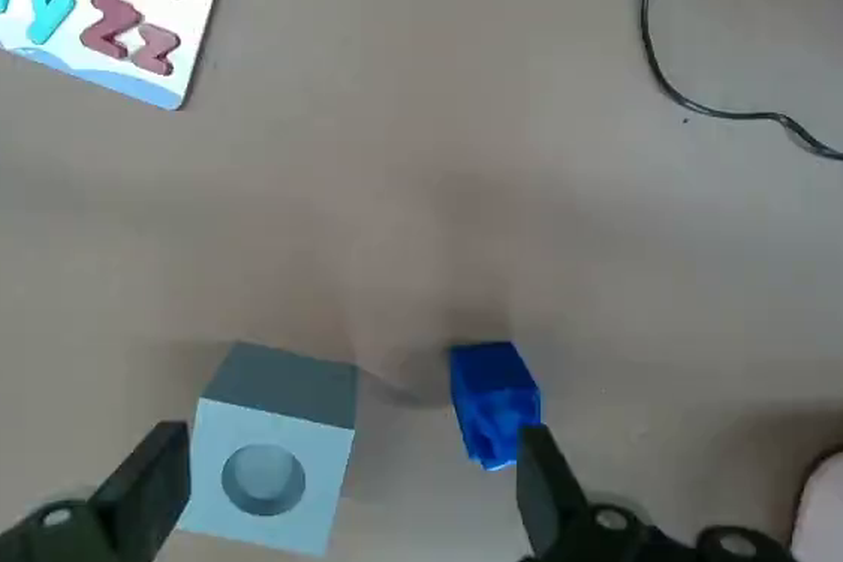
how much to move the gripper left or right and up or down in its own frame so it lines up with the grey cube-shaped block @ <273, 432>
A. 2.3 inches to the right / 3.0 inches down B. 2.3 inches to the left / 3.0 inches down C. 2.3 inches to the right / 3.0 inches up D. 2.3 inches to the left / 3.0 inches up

B

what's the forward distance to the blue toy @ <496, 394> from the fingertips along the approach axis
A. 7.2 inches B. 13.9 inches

A

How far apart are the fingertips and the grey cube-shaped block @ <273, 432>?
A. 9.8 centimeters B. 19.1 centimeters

B

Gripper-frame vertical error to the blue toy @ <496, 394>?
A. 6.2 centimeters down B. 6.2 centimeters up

A

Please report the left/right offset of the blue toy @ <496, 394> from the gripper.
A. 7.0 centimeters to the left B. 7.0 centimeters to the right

B

